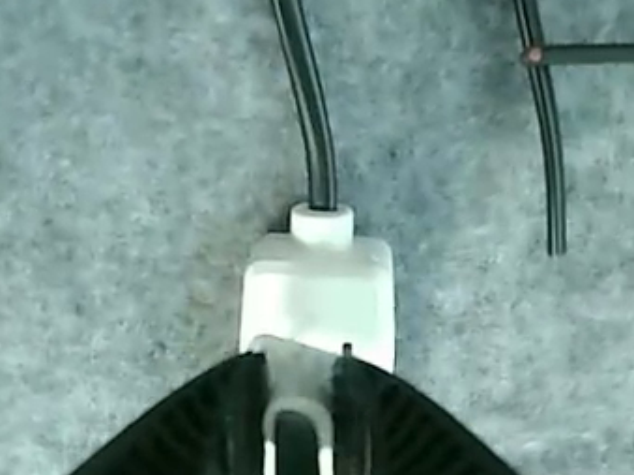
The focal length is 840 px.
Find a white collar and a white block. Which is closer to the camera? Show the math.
White collar: at (300, 371), depth ≈ 13.1 cm
White block: at (318, 294), depth ≈ 15.5 cm
Comparison: 13.1 < 15.5
Closer to the camera: white collar
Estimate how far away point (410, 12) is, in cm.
15.5
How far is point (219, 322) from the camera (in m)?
0.173
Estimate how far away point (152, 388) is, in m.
0.176
